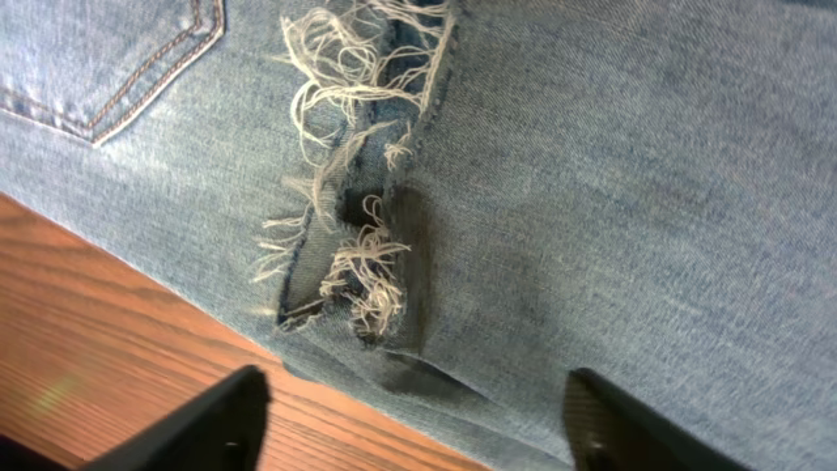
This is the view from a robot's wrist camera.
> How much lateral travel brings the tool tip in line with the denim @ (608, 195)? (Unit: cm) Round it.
7 cm right.
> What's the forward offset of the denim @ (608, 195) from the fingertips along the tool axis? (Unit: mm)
About 71 mm.
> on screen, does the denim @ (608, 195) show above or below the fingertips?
Above.
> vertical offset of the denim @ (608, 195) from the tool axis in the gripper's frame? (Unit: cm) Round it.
2 cm up.
